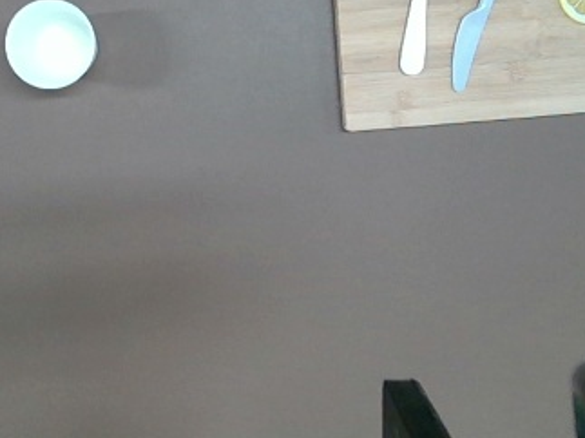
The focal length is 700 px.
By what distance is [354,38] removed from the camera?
65.6 cm

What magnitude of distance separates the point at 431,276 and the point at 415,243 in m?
0.04

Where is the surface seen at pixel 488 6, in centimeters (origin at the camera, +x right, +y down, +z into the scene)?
(18.3, -20.0, 65.9)

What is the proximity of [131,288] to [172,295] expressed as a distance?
0.137ft

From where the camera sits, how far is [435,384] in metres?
0.74

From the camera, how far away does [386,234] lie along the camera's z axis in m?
0.71

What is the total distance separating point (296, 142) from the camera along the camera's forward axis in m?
0.68

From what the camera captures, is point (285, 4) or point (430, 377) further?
point (430, 377)

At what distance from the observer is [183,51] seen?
0.66 m

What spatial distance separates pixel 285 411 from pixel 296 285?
5.16 inches

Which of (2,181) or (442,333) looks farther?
(442,333)

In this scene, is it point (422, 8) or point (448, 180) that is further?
point (448, 180)

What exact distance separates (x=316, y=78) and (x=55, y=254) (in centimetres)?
30.8

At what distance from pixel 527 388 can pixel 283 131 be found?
36.0 centimetres

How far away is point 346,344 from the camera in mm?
727

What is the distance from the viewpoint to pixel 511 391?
29.65 inches

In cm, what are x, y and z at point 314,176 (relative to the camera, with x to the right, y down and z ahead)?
(2.0, -4.2, 69.1)

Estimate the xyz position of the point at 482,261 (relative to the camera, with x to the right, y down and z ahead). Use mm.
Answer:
(186, 40, 724)

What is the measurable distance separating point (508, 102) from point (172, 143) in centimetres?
32.3

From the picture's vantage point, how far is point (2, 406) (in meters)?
0.70

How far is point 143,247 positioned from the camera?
68.8 cm
